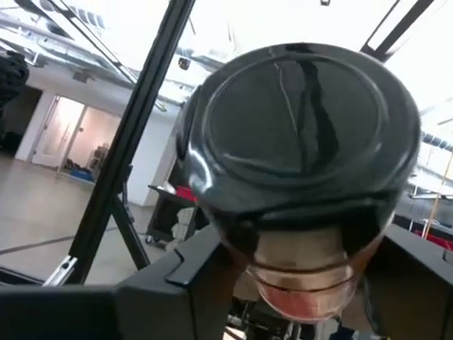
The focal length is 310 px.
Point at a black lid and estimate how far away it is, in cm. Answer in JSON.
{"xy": [299, 124], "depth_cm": 6.5}
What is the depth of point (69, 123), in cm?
485.6
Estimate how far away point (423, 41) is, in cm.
294.6
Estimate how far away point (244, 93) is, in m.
0.069
